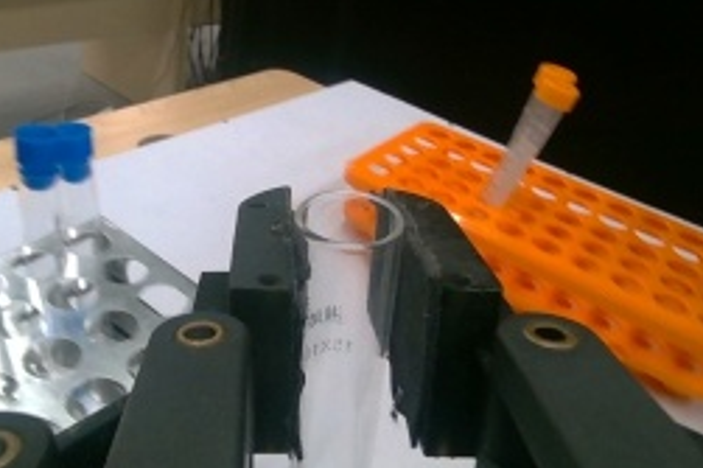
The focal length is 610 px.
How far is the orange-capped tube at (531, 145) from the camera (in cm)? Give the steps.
Real span: about 8.2 cm
Edge pixels: (509, 200), (564, 68)
Span in pixels = sqrt((564 - 509)^2 + (200 - 68)^2) = 143 px
Depth = focal length * real span / span in pixels = 610 * 8.2 / 143 = 35.0 cm
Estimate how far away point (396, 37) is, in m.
1.33
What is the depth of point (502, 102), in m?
1.19
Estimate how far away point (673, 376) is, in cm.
31.4
